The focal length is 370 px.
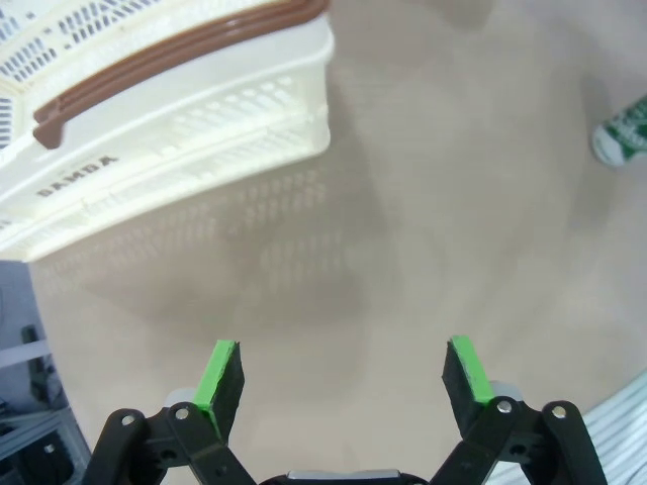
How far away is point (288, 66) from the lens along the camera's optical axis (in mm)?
162

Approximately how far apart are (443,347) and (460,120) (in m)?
0.219

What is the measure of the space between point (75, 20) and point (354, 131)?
0.347 metres

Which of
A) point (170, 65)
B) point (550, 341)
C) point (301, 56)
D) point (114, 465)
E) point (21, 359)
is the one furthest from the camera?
point (21, 359)

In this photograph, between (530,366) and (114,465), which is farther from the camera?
(530,366)

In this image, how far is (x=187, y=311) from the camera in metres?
0.331

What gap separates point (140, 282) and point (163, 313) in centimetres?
4.0

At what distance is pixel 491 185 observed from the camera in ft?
1.065

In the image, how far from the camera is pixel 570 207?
320 mm

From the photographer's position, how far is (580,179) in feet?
1.052

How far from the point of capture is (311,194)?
1.085ft

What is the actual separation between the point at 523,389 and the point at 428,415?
0.341 ft

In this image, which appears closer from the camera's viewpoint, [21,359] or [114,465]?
[114,465]

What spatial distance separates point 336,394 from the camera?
0.324 meters

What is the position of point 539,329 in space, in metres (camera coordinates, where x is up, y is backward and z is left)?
(-0.081, -0.318, -0.217)

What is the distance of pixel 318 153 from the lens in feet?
1.088

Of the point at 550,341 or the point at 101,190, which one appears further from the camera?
the point at 550,341

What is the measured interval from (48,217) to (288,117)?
0.711ft

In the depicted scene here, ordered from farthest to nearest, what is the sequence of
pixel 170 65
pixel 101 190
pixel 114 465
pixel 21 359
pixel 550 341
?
pixel 21 359
pixel 550 341
pixel 101 190
pixel 170 65
pixel 114 465

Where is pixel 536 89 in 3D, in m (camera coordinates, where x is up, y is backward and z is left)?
(0.174, -0.327, -0.233)

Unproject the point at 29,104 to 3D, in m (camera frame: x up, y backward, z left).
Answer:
(0.192, -0.346, 0.388)

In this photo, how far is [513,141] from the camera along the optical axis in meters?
0.325
